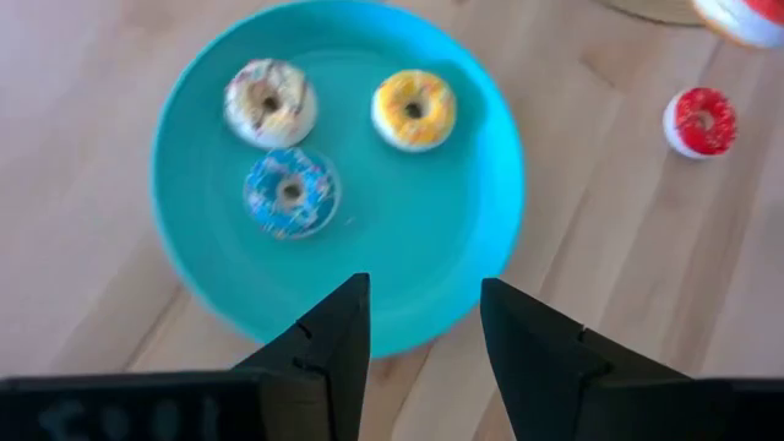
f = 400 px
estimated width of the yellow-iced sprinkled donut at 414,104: 0.048 metres.
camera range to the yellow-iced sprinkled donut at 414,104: 0.234 metres.
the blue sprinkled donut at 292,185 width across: 0.047 metres.
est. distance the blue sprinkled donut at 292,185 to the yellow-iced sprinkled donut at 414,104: 0.086 metres.
